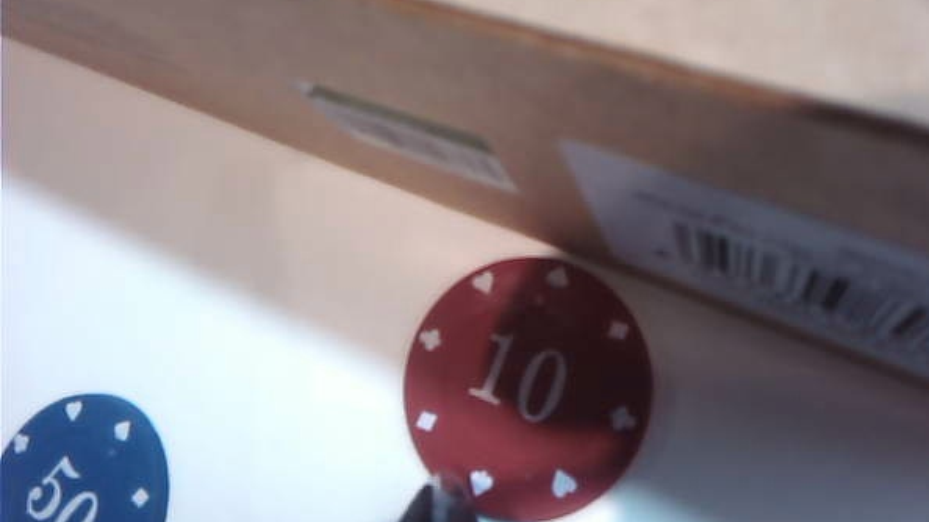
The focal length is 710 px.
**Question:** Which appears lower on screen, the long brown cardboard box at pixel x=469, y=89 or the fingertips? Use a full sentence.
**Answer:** The fingertips are lower in the image.

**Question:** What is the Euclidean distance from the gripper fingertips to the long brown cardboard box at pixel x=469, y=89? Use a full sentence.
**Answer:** The Euclidean distance from the gripper fingertips to the long brown cardboard box at pixel x=469, y=89 is 58 mm.

